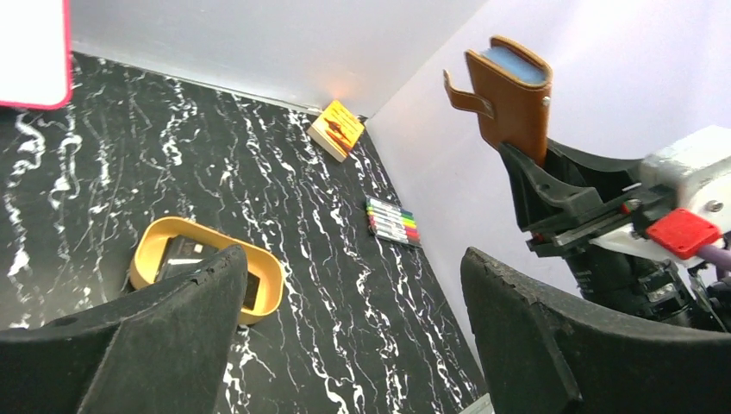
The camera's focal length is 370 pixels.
Input: Which way should the camera pan to push the pale blue card at x=517, y=65 further from the centre of the view, left or right?
Output: left
Input: If this shot were printed on clear film and looked at from the back, would the black card at x=184, y=257 appear on the right or left of the pale blue card at x=517, y=65?
Output: right
Input: Is the black card at x=184, y=257 in the direction the gripper goes when it moves right in the camera image?
Output: no
Input: If the card holder at x=510, y=99 were pushed a little toward the right edge of the frame, would it get farther from the centre?
Output: yes
